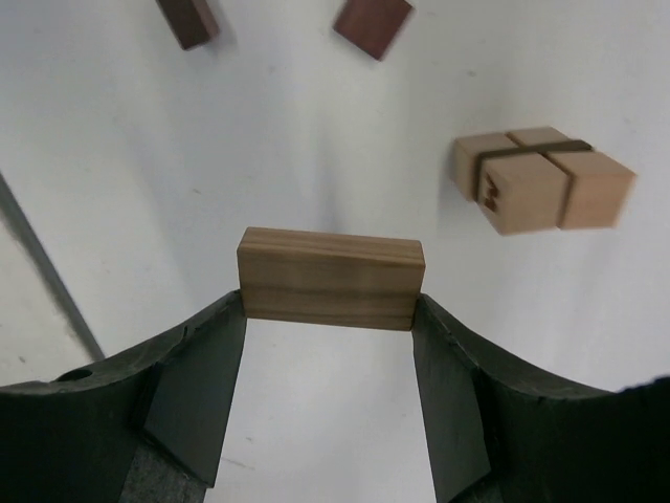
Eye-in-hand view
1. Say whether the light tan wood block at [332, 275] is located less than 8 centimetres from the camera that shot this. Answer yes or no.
no
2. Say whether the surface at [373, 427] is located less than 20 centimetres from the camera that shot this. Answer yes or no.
no
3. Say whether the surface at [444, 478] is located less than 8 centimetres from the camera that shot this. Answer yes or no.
no
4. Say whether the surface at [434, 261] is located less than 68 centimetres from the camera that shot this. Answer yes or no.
yes
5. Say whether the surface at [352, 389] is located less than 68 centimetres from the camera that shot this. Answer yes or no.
yes
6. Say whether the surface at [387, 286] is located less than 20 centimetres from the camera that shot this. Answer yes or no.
yes
